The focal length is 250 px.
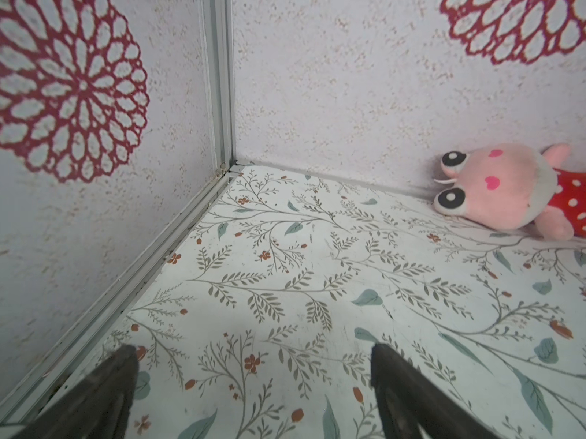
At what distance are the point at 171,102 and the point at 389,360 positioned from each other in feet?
1.20

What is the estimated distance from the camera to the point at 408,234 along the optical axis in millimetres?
350

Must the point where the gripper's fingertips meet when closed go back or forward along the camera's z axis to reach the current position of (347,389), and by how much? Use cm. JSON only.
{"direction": "forward", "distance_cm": 10.9}

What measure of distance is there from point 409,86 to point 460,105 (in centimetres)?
7.3

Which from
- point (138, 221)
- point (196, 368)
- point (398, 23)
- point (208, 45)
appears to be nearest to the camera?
point (196, 368)

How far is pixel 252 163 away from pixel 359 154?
204 millimetres

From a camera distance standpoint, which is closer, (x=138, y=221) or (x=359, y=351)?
(x=359, y=351)

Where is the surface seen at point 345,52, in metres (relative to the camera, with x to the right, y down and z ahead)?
(0.073, -0.227, 0.369)

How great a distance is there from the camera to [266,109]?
0.44 meters

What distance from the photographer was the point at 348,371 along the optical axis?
0.697 ft

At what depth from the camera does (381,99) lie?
39.6 cm

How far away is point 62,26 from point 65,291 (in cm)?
23.5

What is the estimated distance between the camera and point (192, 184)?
41.1 cm

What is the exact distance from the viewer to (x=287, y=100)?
0.42m

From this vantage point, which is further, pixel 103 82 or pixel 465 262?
pixel 465 262

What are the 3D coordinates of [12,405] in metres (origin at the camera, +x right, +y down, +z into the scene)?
(-0.251, 0.158, 0.186)

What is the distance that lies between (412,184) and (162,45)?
42.7 cm

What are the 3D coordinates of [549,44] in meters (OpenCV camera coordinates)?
(0.292, -0.190, 0.332)

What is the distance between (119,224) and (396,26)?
1.412ft

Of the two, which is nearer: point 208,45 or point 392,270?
point 392,270

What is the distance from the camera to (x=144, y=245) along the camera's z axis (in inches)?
12.90

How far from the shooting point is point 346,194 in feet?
1.33

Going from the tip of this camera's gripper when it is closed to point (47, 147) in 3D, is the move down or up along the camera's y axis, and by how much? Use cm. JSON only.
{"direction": "up", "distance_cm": 11.0}

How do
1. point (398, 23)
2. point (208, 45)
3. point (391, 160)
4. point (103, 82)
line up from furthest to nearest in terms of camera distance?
point (391, 160) > point (208, 45) > point (398, 23) > point (103, 82)

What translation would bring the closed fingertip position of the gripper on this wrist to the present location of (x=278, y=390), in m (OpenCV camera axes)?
(0.002, 0.075, 0.100)

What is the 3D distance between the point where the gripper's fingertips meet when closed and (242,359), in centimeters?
13.1

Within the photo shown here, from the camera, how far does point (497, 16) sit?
1.065 ft
